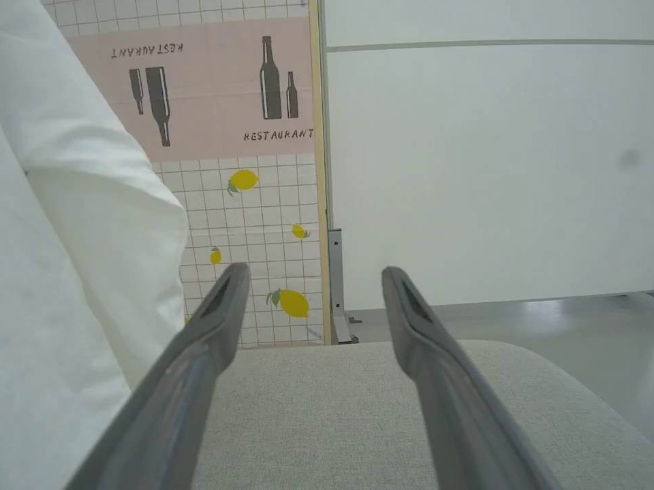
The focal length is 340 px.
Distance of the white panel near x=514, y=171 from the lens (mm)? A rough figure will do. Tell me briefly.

From the viewpoint of this photo, the white panel near x=514, y=171 is 1039mm away.

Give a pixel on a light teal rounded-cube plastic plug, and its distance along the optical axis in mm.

I'd need a view that shows the light teal rounded-cube plastic plug, and this one doesn't.

